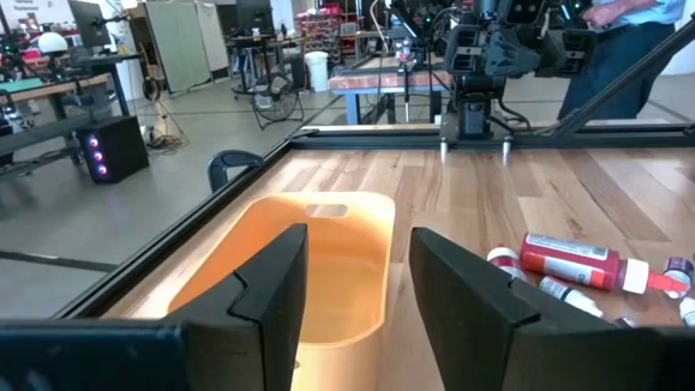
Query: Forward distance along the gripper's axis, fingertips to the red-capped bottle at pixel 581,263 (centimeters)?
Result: 20 cm.
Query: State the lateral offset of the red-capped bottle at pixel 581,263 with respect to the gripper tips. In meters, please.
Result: 0.21 m to the right.
